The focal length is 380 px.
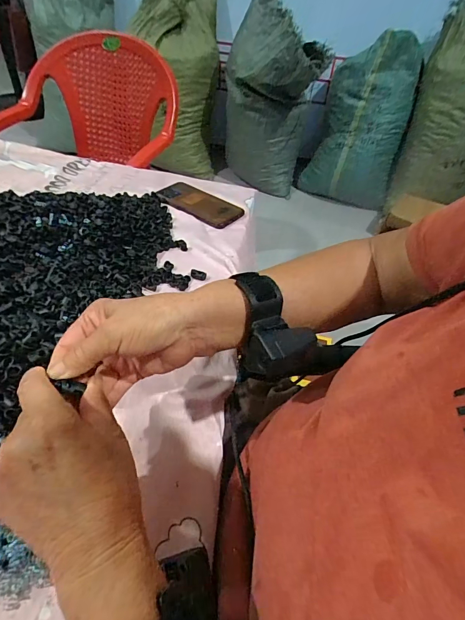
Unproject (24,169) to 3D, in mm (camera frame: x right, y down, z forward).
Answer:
(-419, -282, 754)

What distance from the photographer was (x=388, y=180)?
170.3 cm

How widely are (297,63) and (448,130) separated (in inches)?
27.03

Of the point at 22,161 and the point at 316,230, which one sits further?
the point at 316,230

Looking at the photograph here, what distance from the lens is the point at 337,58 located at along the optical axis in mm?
1583

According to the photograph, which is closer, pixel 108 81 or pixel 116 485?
pixel 116 485

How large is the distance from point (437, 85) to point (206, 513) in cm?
177.5

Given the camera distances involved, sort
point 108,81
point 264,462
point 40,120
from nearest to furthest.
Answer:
point 264,462 < point 108,81 < point 40,120

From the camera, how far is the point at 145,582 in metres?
0.204

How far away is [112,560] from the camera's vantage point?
0.668 feet

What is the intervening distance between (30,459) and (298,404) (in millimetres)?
212

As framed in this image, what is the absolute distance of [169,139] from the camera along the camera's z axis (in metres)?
0.963

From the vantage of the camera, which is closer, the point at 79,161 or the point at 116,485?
the point at 116,485

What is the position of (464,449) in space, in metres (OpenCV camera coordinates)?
(0.120, 0.072, 0.195)

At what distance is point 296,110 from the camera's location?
5.399ft

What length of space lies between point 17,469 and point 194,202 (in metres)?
0.570

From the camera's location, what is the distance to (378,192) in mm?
1732

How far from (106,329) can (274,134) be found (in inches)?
64.95

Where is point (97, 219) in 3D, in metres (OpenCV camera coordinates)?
(-0.206, -0.138, 0.571)

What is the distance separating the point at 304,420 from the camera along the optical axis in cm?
30.3

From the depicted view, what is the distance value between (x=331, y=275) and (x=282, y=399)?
16.7cm

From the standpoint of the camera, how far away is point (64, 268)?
511mm

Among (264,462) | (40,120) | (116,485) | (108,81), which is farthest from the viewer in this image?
(40,120)
